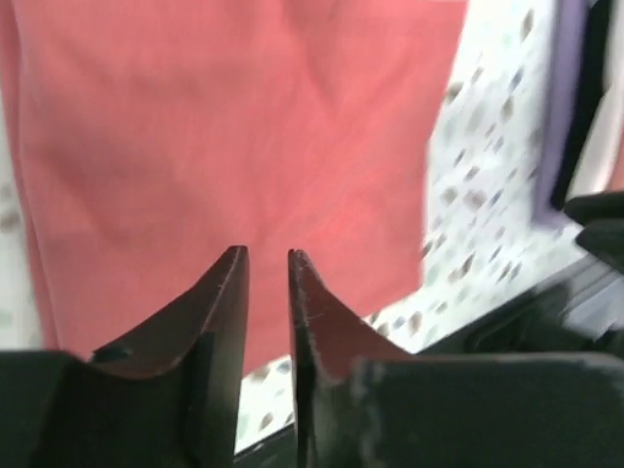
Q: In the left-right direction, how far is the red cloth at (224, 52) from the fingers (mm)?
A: left 24
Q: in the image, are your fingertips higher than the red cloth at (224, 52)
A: no
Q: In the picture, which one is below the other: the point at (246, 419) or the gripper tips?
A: the point at (246, 419)
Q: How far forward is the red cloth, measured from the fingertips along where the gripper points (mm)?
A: 120
